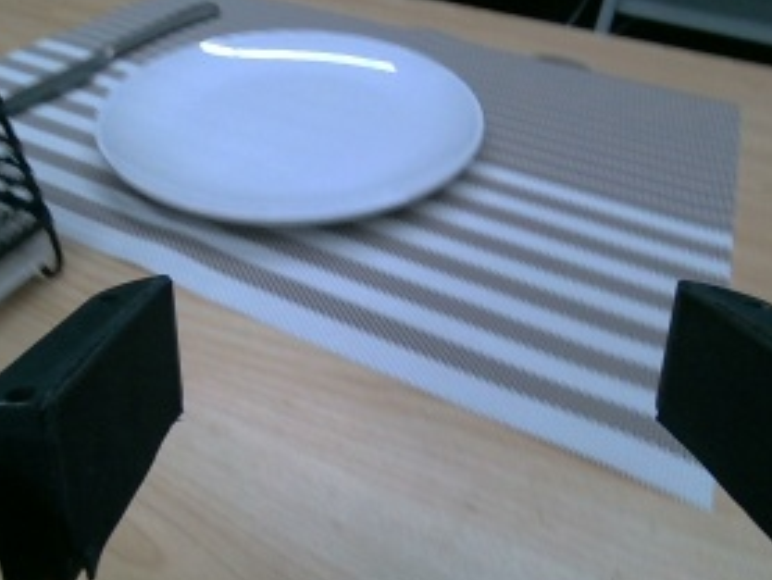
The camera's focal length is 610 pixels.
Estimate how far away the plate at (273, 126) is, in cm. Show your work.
Physical span ~ 19.5 cm
Edges: (98, 127), (481, 127)
Span in pixels = 481 - 98 = 383 px
Distance from the camera = focal length * physical span / span in pixels = 610 * 19.5 / 383 = 31.1 cm
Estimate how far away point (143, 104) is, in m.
0.333
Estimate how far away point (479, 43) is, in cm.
44.2
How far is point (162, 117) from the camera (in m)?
0.332
